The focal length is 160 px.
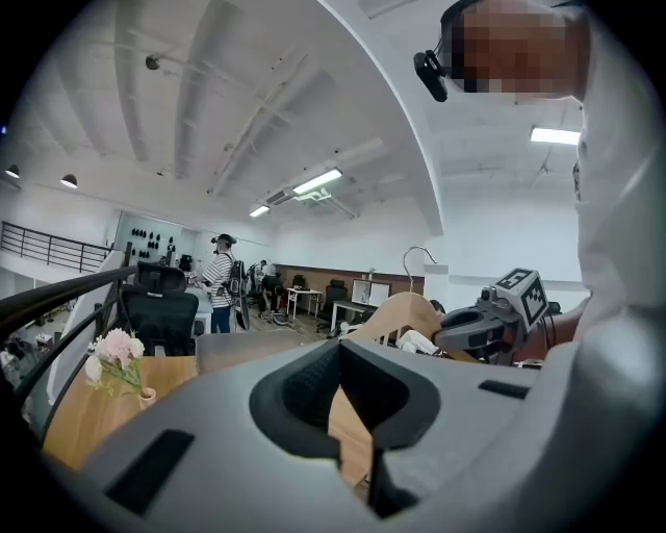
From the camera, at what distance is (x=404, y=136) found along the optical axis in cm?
80.0

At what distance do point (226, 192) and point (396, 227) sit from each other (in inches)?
207.88

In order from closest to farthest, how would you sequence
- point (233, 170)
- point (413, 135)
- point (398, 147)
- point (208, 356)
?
1. point (208, 356)
2. point (413, 135)
3. point (398, 147)
4. point (233, 170)

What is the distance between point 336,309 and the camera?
10.379 ft

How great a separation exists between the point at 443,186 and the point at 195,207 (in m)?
7.004

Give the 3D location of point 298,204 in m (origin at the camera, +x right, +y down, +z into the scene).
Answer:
(-1.052, -1.723, 4.294)

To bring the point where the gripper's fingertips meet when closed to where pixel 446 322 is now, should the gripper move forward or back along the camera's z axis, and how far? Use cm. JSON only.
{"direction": "forward", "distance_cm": 10.4}

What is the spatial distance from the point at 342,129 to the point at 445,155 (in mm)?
1691

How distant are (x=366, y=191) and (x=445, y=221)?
1.795 metres

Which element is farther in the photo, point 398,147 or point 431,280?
point 431,280

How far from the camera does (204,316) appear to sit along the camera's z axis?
1171 millimetres

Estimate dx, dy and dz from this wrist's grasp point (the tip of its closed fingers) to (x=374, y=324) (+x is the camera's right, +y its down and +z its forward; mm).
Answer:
(46, 30, 96)

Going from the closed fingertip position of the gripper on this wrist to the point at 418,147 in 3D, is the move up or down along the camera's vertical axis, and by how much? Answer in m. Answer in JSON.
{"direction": "up", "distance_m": 0.855}

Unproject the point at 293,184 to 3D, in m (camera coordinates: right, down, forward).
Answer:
(-0.999, -1.955, 3.549)

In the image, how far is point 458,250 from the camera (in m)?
2.358

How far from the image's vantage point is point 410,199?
3.120 m

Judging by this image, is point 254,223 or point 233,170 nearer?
point 233,170

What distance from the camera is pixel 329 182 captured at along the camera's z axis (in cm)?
324.3

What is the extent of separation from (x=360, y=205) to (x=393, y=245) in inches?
54.95

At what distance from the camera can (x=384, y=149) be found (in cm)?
217.3

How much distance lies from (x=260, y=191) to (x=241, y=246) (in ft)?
6.767

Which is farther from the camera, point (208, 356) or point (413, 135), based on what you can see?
point (413, 135)

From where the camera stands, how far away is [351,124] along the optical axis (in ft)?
6.186

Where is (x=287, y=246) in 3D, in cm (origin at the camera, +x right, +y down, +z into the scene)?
(-160.5, -62.2, 521.8)

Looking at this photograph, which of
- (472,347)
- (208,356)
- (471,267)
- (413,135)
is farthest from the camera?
(471,267)

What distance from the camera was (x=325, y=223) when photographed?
14.530ft

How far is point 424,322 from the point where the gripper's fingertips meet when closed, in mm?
152
